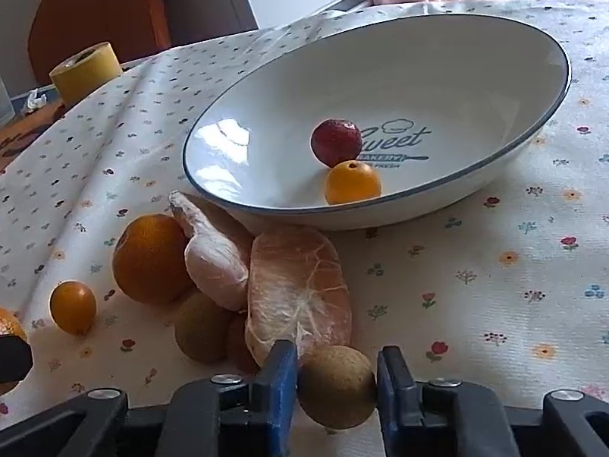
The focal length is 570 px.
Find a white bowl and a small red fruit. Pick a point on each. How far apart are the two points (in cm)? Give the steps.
White bowl: at (444, 93), depth ≈ 32.7 cm
Small red fruit: at (334, 141), depth ≈ 28.9 cm
Gap in the image plane ≈ 7.4 cm
Depth gap = 32.7 - 28.9 = 3.8 cm
Total distance = sqrt(gap in the image plane^2 + depth gap^2) = sqrt(7.4^2 + 3.8^2) = 8.3 cm
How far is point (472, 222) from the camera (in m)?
0.245
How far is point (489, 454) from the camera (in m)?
0.072
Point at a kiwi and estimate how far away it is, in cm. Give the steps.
Location: (334, 388)
Edges: (336, 346), (336, 429)
Size in pixels = 429 - 346 = 83 px
Physical size ≈ 2.0 cm
Distance from the camera = focal length * physical size / size in pixels = 570 * 2.0 / 83 = 13.7 cm
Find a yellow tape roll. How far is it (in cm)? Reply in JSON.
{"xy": [95, 66], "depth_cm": 57.3}
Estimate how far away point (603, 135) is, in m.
0.268
